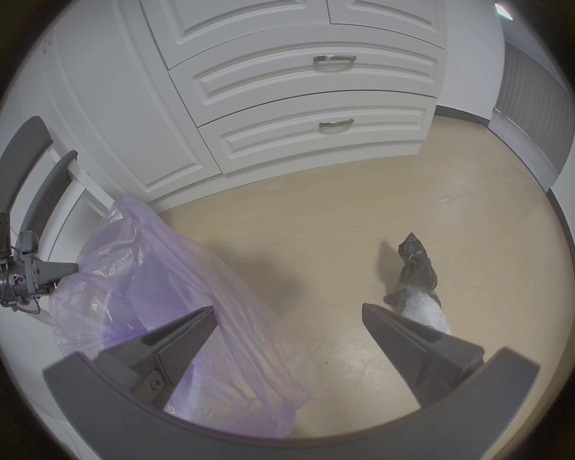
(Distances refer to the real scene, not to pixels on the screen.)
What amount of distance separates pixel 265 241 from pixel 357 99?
1.583 ft

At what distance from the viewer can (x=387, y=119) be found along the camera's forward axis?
14.86 inches

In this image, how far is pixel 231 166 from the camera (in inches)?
18.92

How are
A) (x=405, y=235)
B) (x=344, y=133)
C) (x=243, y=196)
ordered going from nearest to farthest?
(x=405, y=235), (x=344, y=133), (x=243, y=196)

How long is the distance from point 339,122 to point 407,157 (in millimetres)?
362

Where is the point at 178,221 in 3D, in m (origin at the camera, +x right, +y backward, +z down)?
(-0.445, -0.553, -0.036)

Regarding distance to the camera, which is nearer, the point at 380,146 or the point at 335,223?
the point at 335,223

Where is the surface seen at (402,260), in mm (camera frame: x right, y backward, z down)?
(281, -323, 74)

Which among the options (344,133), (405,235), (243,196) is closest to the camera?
(405,235)

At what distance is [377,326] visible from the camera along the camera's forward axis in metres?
0.070

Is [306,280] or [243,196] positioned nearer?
[306,280]

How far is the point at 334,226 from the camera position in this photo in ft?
1.342

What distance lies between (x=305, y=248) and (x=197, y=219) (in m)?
0.415

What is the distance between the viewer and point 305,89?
31.1 cm

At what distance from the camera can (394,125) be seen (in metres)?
0.392

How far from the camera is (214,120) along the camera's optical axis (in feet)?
1.141

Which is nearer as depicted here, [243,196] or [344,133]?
[344,133]

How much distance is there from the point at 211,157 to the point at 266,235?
311 millimetres

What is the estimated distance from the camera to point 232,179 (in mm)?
543

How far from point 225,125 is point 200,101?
97 mm

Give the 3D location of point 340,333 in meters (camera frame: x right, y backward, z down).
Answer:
(0.110, -0.275, 0.213)

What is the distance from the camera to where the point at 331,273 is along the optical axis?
34.7 cm

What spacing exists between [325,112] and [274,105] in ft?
0.472
